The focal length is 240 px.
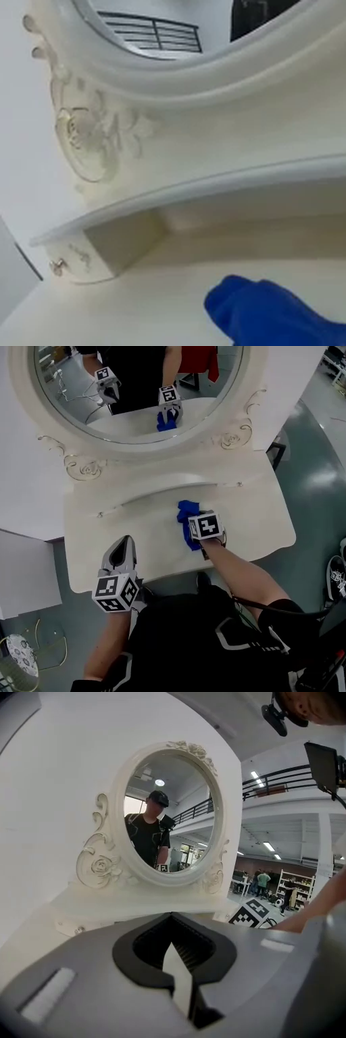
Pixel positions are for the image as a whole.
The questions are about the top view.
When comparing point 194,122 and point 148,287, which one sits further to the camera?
point 194,122

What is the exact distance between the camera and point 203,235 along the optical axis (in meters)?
0.299

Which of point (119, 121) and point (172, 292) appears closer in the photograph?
point (172, 292)

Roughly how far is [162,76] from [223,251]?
7.59 inches

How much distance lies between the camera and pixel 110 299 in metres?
0.272

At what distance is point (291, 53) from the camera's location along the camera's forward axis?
0.189 m

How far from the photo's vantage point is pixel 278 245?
0.202m

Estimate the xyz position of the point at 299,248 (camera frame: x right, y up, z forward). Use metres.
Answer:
(0.105, -0.061, 0.181)

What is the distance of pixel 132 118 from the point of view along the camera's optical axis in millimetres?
341

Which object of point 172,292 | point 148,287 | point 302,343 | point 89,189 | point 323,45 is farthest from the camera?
point 89,189

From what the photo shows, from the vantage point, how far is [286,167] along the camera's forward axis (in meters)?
0.122

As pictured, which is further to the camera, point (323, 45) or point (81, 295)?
point (81, 295)

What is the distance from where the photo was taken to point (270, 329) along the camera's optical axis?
0.080 meters

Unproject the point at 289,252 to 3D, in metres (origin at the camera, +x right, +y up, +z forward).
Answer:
(0.096, -0.066, 0.182)

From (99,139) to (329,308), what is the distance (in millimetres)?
363

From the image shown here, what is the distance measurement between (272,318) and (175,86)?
0.794 ft

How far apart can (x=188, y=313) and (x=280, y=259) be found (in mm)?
91

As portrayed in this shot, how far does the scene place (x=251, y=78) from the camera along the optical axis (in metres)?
0.218

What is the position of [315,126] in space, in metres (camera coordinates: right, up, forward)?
(0.122, 0.051, 0.203)

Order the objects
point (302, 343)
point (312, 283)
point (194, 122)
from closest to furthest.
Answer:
point (302, 343), point (312, 283), point (194, 122)

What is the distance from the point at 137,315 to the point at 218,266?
91 millimetres

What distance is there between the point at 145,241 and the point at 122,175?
10.5 centimetres

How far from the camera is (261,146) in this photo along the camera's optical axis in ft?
0.799
